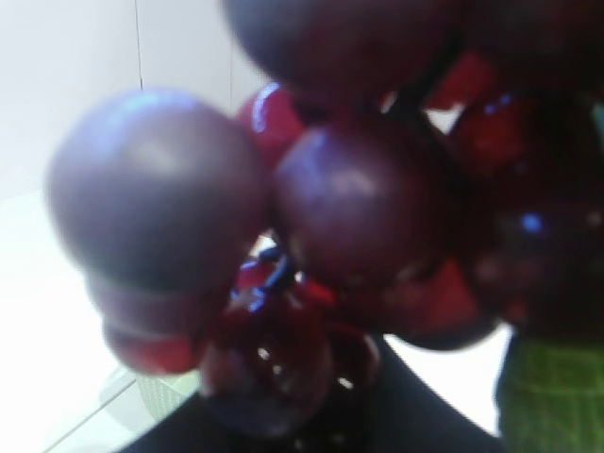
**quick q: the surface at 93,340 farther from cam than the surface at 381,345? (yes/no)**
yes

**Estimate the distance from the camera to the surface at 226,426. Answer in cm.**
7

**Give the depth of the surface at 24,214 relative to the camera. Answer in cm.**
91

